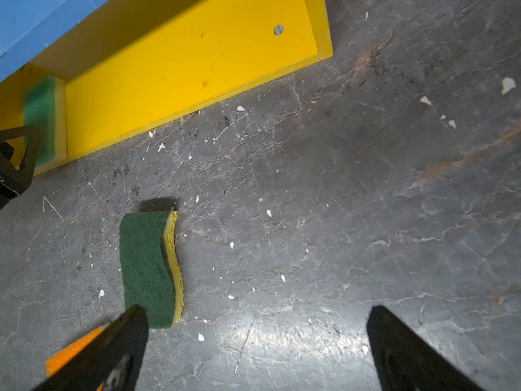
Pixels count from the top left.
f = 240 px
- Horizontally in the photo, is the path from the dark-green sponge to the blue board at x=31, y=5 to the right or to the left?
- left
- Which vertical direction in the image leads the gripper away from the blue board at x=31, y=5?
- down
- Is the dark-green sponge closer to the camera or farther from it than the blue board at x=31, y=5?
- farther
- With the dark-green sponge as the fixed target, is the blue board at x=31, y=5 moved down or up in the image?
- down
